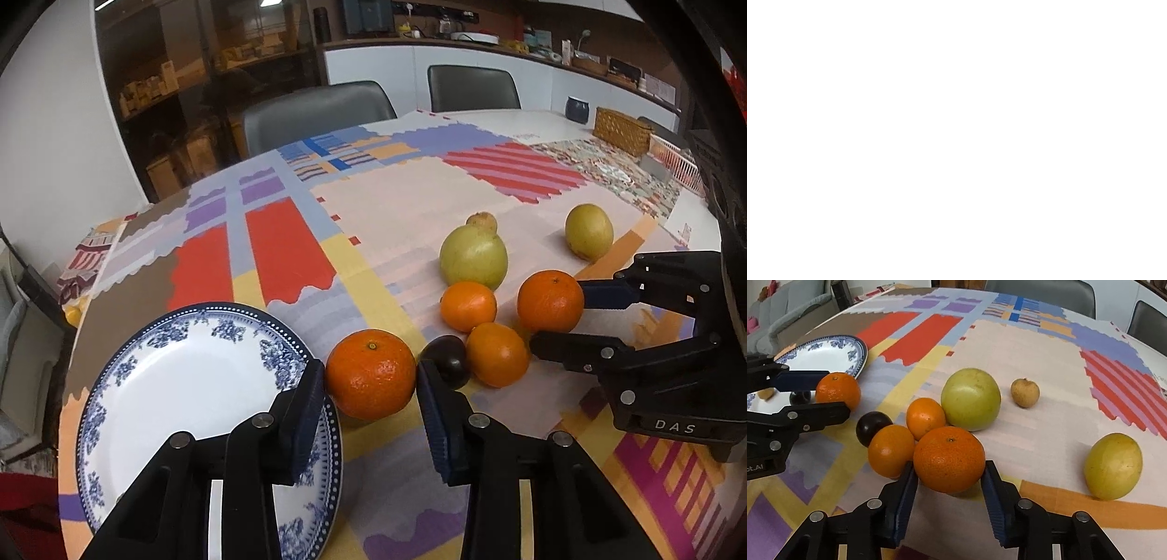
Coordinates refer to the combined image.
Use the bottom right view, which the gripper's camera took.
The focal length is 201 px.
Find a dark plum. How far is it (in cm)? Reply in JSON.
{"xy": [873, 428], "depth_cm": 13.8}
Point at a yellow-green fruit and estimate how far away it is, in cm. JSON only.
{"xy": [1112, 466], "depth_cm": 9.6}
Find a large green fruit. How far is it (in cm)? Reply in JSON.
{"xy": [970, 399], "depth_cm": 13.9}
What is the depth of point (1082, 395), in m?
0.20
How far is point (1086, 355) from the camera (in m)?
0.26
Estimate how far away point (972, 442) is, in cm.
10.7
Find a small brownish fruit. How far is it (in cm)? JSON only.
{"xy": [1025, 392], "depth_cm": 16.8}
